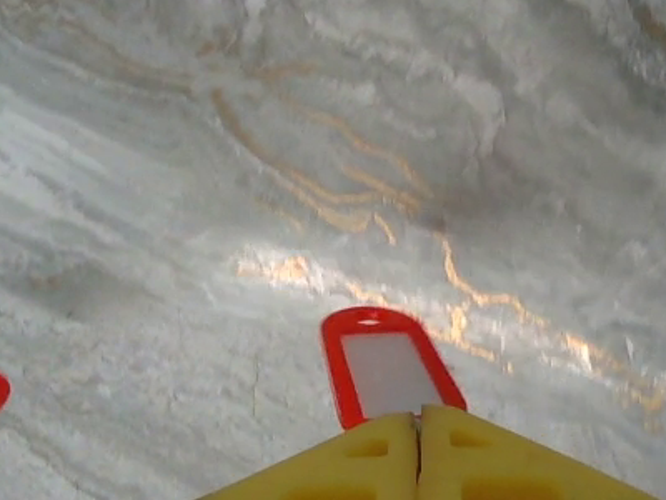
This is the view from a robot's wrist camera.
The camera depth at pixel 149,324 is 0.206 m.
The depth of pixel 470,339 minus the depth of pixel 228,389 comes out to -0.035 m.
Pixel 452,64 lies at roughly 0.146 m from the camera.
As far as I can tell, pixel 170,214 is 0.189 m from the camera.
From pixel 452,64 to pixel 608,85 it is 0.036 m.
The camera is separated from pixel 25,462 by 0.248 m.
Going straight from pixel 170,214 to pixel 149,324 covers 0.037 m.
